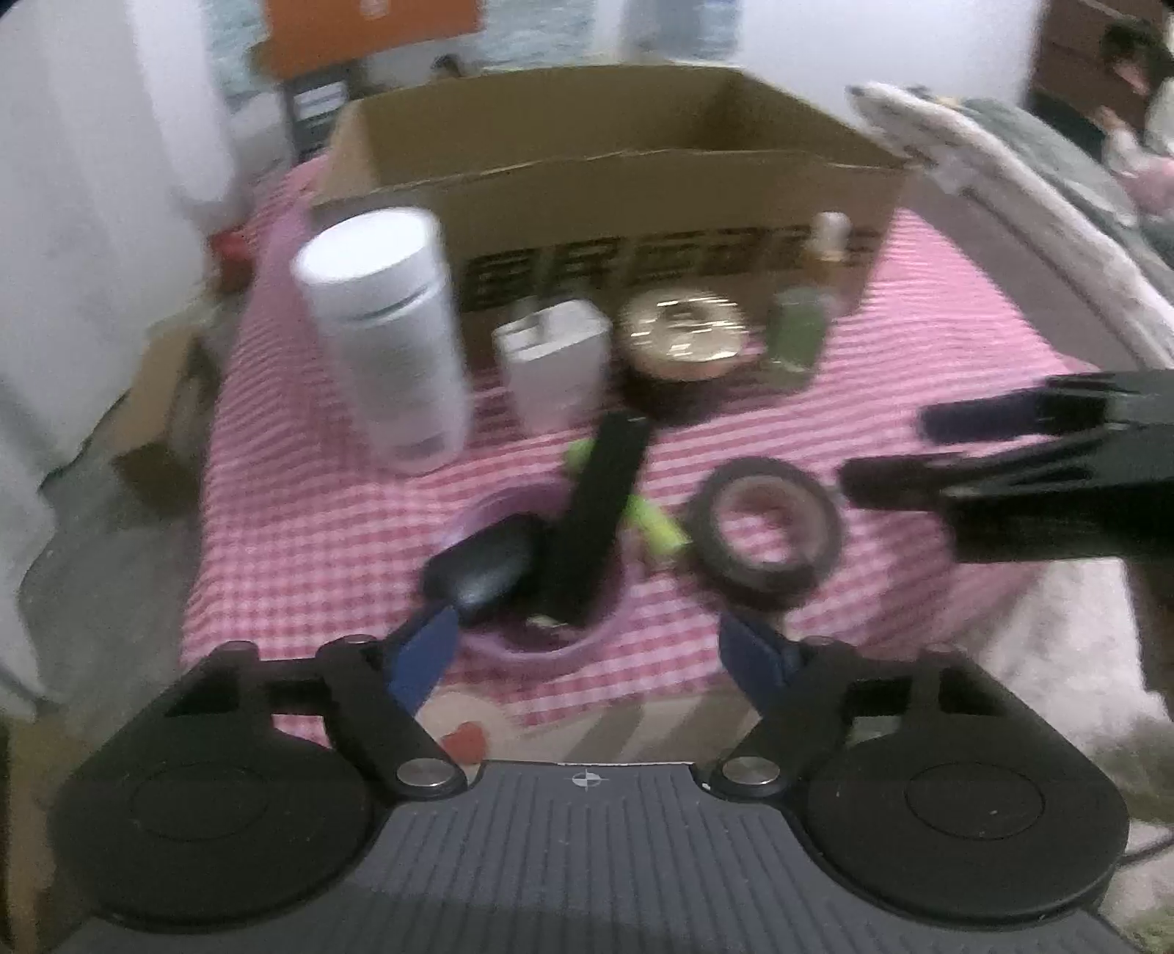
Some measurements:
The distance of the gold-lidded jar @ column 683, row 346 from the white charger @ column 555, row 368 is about 58 millimeters.
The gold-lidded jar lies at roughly 236 millimeters from the camera.
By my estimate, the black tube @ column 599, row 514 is 189 millimeters from the camera.
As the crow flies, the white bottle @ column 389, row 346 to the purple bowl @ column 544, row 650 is 121 millimeters.
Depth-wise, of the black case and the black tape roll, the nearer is the black case.
